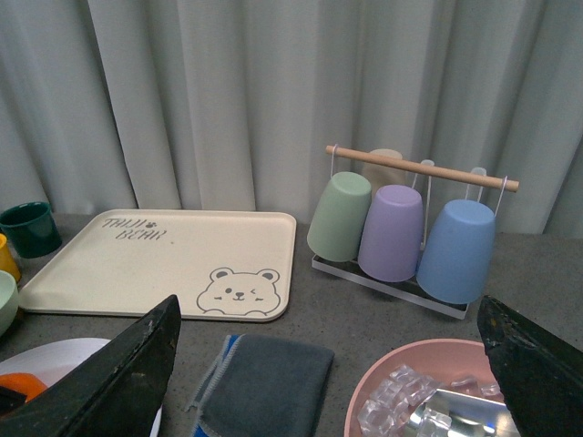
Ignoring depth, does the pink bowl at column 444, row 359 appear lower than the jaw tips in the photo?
Yes.
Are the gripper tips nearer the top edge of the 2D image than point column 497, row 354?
Yes.
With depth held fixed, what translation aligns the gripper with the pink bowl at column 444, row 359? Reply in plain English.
Needs 13.0 cm to the right and 20.2 cm down to point at the pink bowl.
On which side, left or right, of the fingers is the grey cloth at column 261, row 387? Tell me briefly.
Easy: left.
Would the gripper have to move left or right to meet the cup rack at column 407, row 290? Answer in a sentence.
For the cup rack, it's right.
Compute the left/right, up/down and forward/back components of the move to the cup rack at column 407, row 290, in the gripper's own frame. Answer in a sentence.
In the gripper's frame, the offset from the fingertips to the cup rack at column 407, row 290 is 15.3 cm to the right, 26.6 cm down and 31.6 cm forward.
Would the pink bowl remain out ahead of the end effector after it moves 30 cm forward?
no
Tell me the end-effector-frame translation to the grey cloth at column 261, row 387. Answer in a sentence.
In the end effector's own frame, reaching the grey cloth at column 261, row 387 takes a move of 4.0 cm to the left, 27.0 cm down and 16.6 cm forward.
